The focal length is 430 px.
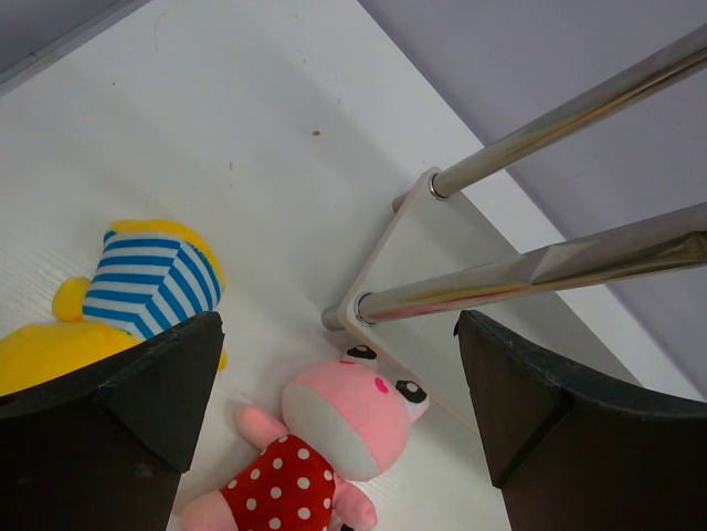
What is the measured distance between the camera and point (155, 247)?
27.6 centimetres

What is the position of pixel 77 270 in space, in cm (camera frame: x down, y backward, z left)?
(-0.1, -31.9, 20.8)

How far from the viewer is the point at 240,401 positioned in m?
0.362

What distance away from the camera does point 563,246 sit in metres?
0.214

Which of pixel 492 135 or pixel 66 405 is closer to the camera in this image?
pixel 66 405

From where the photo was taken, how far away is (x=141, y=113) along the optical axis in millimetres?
366

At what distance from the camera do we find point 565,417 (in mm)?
76

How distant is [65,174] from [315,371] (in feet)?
0.805

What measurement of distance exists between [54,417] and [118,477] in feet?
0.083

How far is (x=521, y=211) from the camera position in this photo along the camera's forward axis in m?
0.611

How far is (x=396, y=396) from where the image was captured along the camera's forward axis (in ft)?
1.130

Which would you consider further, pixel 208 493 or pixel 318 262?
pixel 318 262

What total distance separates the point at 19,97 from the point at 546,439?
409 millimetres

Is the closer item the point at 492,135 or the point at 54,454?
the point at 54,454

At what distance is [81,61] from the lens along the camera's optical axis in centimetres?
34.9

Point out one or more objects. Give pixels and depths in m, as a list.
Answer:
- red dotted shirt (284, 487): 0.304 m
- blue-striped shirt (149, 278): 0.269 m

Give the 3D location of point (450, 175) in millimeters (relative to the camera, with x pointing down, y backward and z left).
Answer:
(-94, -420, -91)

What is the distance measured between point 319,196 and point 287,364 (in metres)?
0.170
